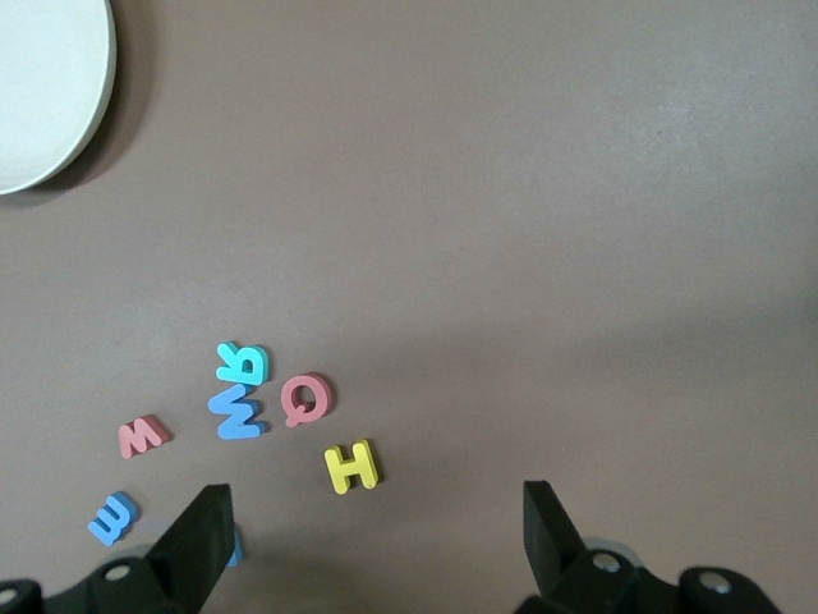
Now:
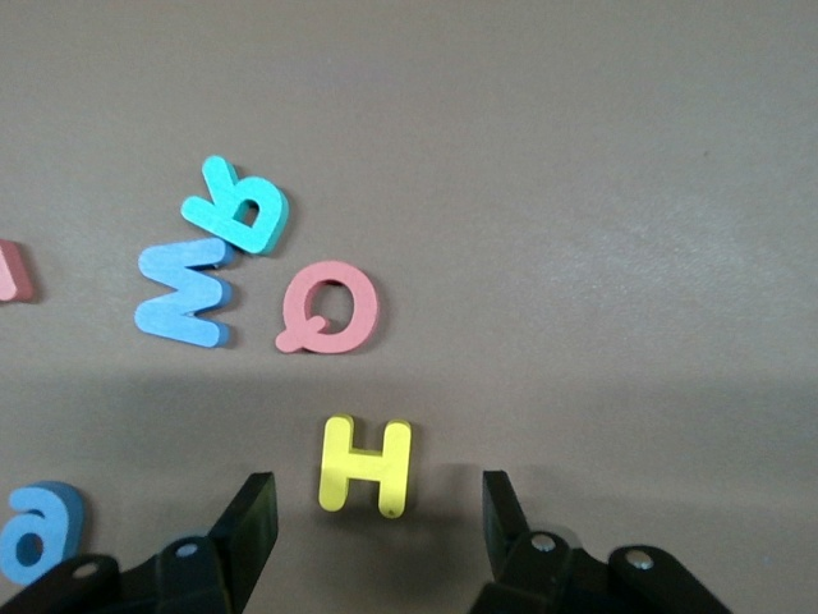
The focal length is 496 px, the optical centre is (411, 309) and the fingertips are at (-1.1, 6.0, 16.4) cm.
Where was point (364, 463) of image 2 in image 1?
[349, 467]
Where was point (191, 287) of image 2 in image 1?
[237, 411]
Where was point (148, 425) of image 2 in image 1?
[245, 481]
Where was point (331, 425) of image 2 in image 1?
[327, 454]
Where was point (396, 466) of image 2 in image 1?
[364, 463]
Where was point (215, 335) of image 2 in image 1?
[257, 430]
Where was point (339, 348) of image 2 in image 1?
[316, 417]
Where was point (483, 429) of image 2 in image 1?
[402, 429]
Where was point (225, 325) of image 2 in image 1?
[261, 422]
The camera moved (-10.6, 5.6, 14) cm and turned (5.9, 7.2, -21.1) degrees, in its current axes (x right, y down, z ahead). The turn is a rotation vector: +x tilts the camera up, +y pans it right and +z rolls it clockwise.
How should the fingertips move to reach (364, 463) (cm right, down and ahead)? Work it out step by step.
Same point in image 1: (349, 467)
Lens distortion: small
Without the rotation = (349, 467) rotated by (-5.9, -7.2, 21.1) degrees = (215, 483)
Parallax in x = 215 - 364 = -149 px
Pixels from centre = 215 - 411 = -196 px
Depth = (focal length · move right - pixels from centre · move ahead) / parallax = (496 · (-10.6) - (-196) · 14) / (-149) = (-5257.6 - (-2744)) / (-149) = -2513.6 / (-149) = 16.9 cm
Right of the camera = (x - centre x) · depth / focal length = (364 - 411) · 16.9 / 496 = -1.6 cm
Down from the camera = (y - centre y) · depth / focal length = (463 - 309) · 16.9 / 496 = 5.2 cm
From the fingertips = (right, down, depth) - fingertips = (-1.6, 5.2, 16.9) - (-1.1, 6.0, 16.4) = (-0.5, -0.8, 0.5) cm
Between the fingers? maybe
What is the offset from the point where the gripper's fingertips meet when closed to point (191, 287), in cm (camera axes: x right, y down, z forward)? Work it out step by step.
Same point in image 1: (237, 411)
Lens distortion: small
Without the rotation = (237, 411) rotated by (-5.9, -7.2, 21.1) degrees = (123, 384)
Parallax in y = 384 - 287 = 97 px
Pixels from centre = 384 - 309 = 75 px
Depth = (focal length · move down - pixels from centre · move ahead) / parallax = (496 · 5.6 - 75 · 14) / 97 = (2777.6 - 1050) / 97 = 1727.6 / 97 = 17.8 cm
Right of the camera = (x - centre x) · depth / focal length = (191 - 411) · 17.8 / 496 = -7.9 cm
Down from the camera = (y - centre y) · depth / focal length = (287 - 309) · 17.8 / 496 = -0.8 cm
From the fingertips = (right, down, depth) - fingertips = (-7.9, -0.8, 17.8) - (-1.1, 6.0, 16.4) = (-6.8, -6.8, 1.4) cm
Between the fingers? no
